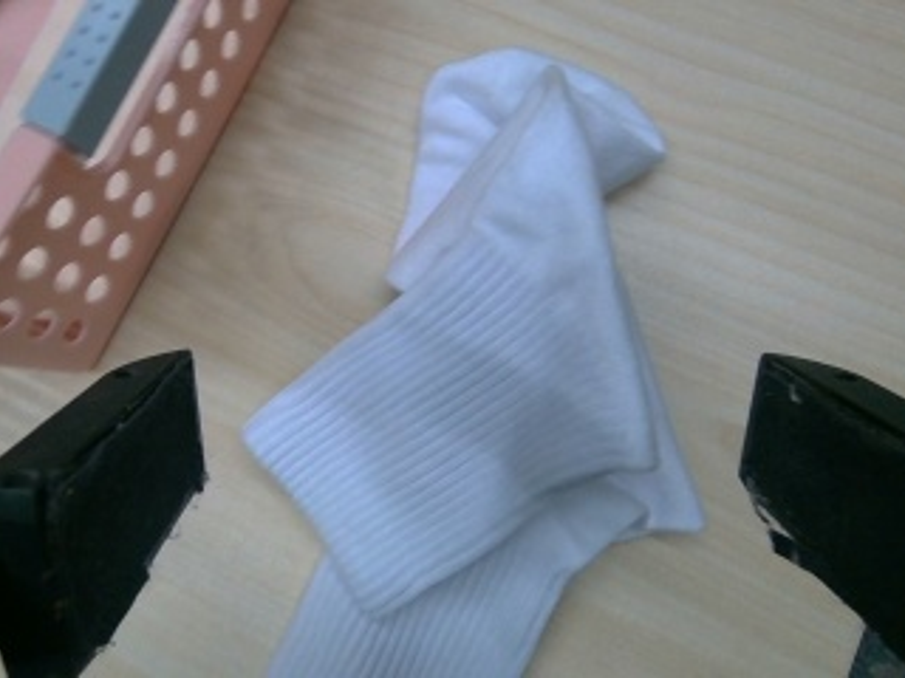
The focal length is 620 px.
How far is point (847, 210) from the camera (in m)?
0.199
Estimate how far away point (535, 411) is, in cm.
17.1
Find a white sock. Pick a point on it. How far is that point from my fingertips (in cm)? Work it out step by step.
Where the fingertips would meet: pixel (463, 374), depth ≈ 11.2 cm
White sock: pixel (468, 450), depth ≈ 18.0 cm
Forward = object depth − fingertip depth = 18.0 − 11.2 = 6.8 cm
Right of the fingertips ≈ 0.7 cm
Down from the fingertips ≈ 2.6 cm
Total distance = √(forward² + right² + down²) = √(6.8² + 0.7² + 2.6²) = 7.3 cm
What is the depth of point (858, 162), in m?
0.202
